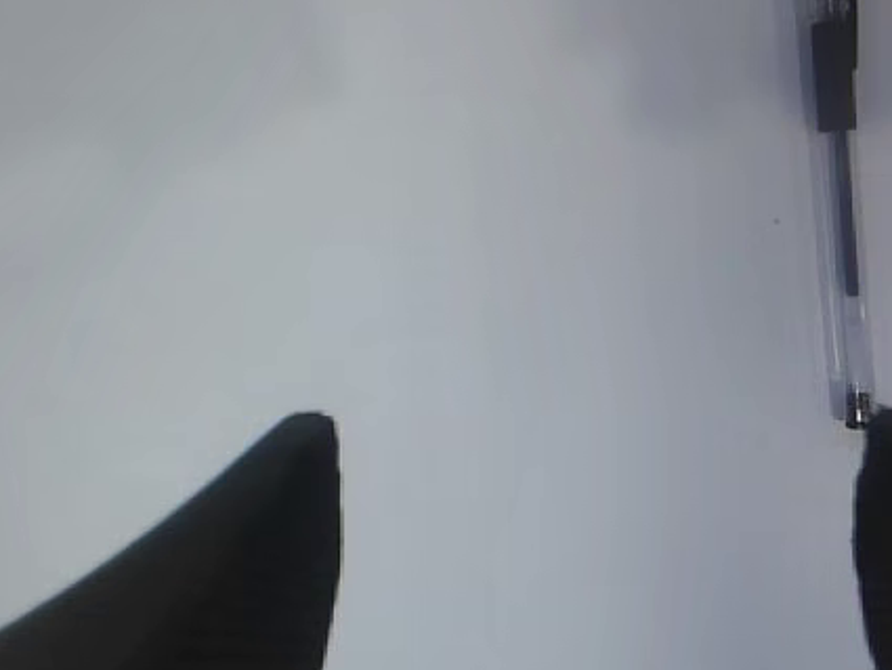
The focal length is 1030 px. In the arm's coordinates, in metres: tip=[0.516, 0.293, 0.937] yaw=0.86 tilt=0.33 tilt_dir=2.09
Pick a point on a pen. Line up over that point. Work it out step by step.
Pen: pixel (834, 141)
Spot straight below the gripper: (523, 296)
Gap right in the image ≈ 0.085 m
Gap up in the image ≈ 0.043 m
Image right, in the arm's axes = (cos(yaw), sin(yaw)) = (cos(0.86), sin(0.86)) = (0.652, 0.758)
Image up, in the arm's axes = (-sin(yaw), cos(yaw)) = (-0.758, 0.652)
Move = gap right × image right + gap up × image up = 0.085 × (0.652, 0.758) + 0.043 × (-0.758, 0.652) = (0.023, 0.092) m
New position = tip + move = (0.516, 0.293) + (0.023, 0.092) = (0.539, 0.385) m
Length of the move = √(0.023² + 0.092²) = 0.095 m
Lined up before moving (within 0.02 m)? 0.095 ≥ 0.02, so no
